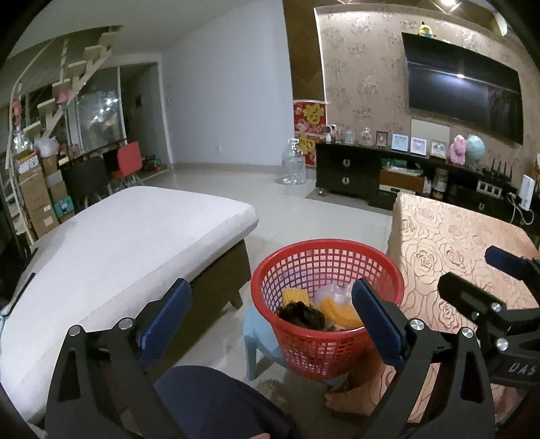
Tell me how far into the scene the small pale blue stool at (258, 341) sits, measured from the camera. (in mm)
381 mm
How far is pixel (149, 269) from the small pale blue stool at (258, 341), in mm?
264 mm
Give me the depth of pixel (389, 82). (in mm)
1247 mm
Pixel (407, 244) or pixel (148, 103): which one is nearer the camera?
Pixel (407, 244)
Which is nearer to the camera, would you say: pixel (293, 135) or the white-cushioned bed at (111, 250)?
The white-cushioned bed at (111, 250)
